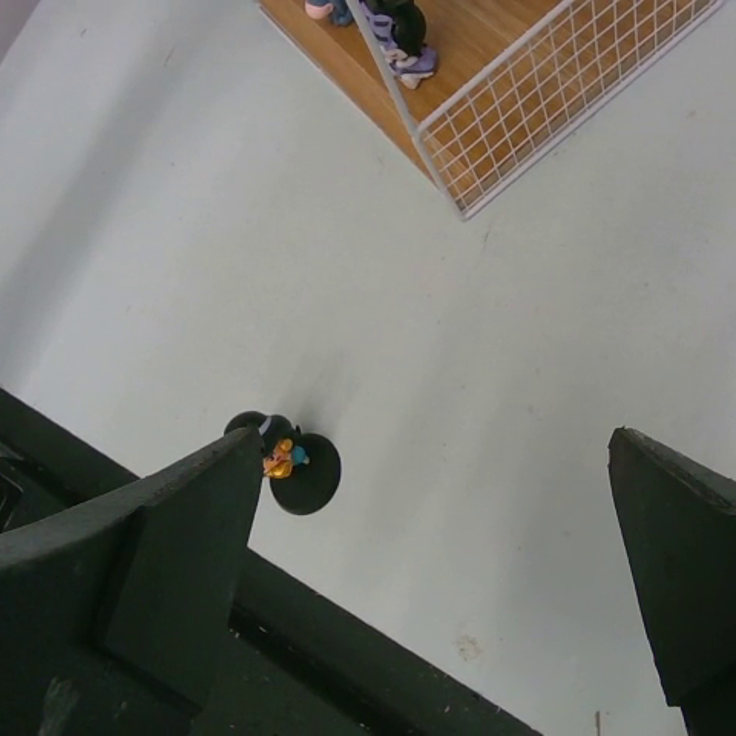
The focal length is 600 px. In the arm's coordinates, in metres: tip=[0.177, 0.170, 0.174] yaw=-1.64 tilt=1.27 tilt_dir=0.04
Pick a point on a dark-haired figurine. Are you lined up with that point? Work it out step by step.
Dark-haired figurine: at (301, 463)
Where the gripper would land, going straight down: (557, 516)
Offset right in the image: about -0.142 m
Offset up in the image: about 0.036 m
Image right, in the arm's axes = (cos(yaw), sin(yaw)) = (cos(-1.64), sin(-1.64)) = (-0.069, -0.998)
Image up, in the arm's axes = (-sin(yaw), cos(yaw)) = (0.998, -0.069)
Move = offset right * image right + offset up * image up = -0.142 * (-0.069, -0.998) + 0.036 * (0.998, -0.069) = (0.046, 0.139) m
Target = tip + move = (0.177, 0.170) + (0.046, 0.139) = (0.223, 0.309) m
Length of the move = sqrt(0.046^2 + 0.139^2) = 0.146 m
Lined up (within 0.02 m)? 0.146 >= 0.02, so no
